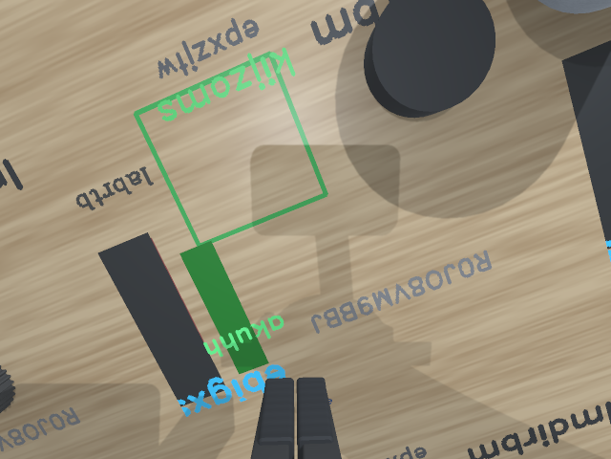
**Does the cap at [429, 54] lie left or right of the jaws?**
right

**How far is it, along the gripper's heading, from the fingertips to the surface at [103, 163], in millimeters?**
77

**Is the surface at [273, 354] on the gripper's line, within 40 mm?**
yes

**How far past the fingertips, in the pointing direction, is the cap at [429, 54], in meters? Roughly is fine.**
0.05

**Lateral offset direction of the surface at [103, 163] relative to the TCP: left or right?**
left

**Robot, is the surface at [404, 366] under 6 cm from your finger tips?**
no

